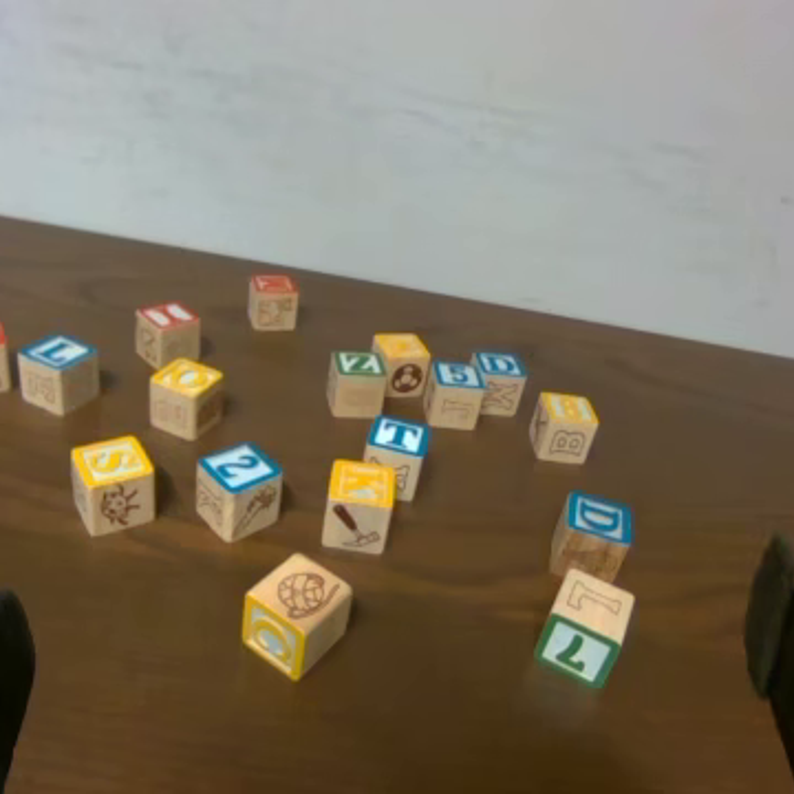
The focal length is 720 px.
How far apart sideways are the gripper tips and the pale block @ x=239, y=473, and in what direction, in cm? Format: JSON Count right as positive. Answer: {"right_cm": -6.9}
How far should you strafe to line up with the green block @ x=576, y=651, in cm? Format: JSON Count right as positive. Answer: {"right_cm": 7.8}
Tell me the distance from the viewpoint to the pale block @ x=239, y=473. (Unit: cm) Format: JSON Answer: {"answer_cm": 32.9}
